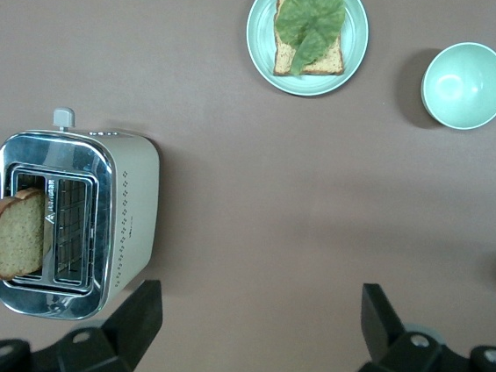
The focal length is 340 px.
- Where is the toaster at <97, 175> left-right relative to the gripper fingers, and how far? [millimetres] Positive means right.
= -227
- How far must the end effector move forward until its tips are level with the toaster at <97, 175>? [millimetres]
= 268
